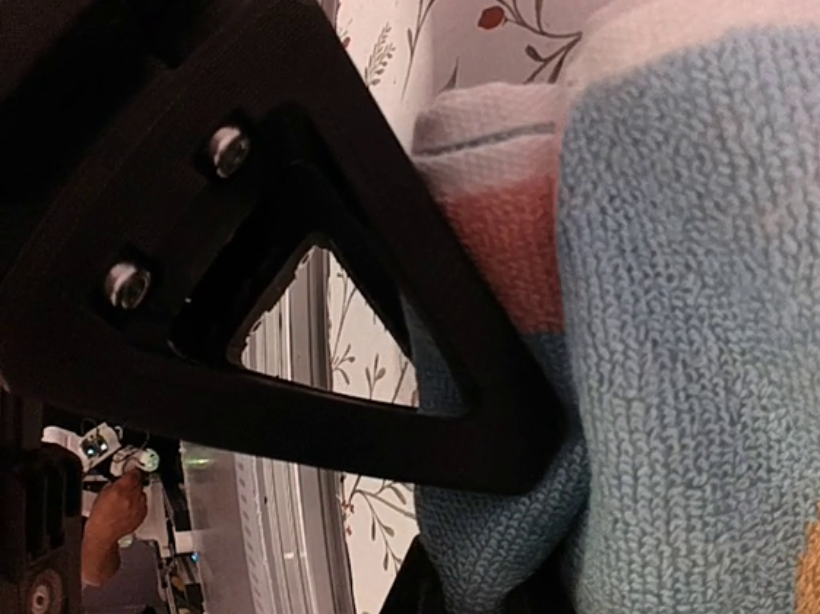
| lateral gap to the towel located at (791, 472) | Right by 4cm |
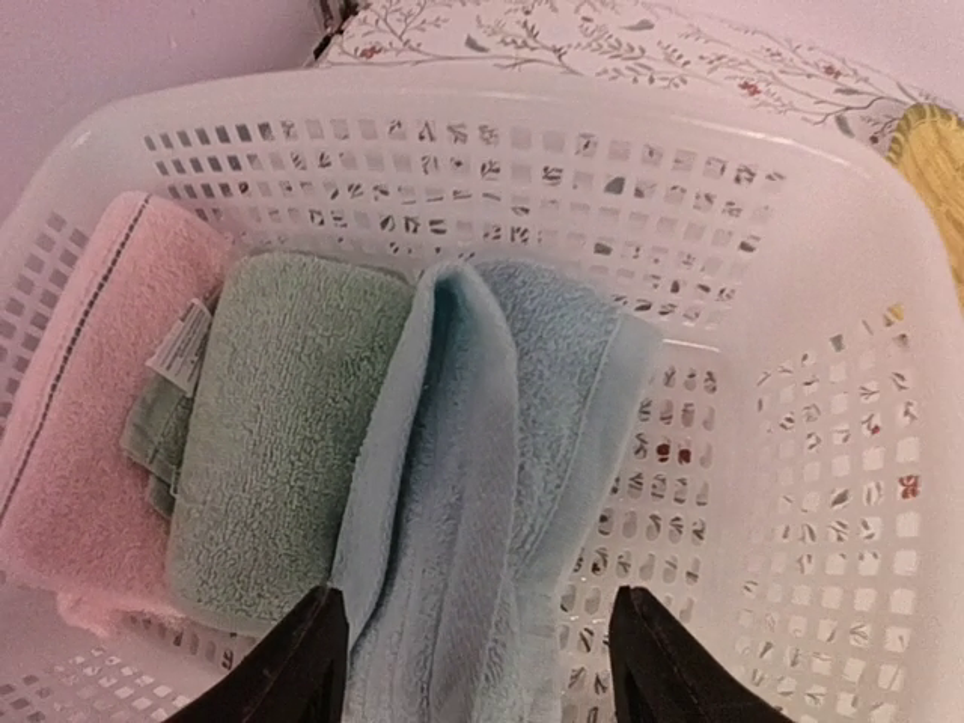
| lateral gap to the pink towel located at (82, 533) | Left by 15cm |
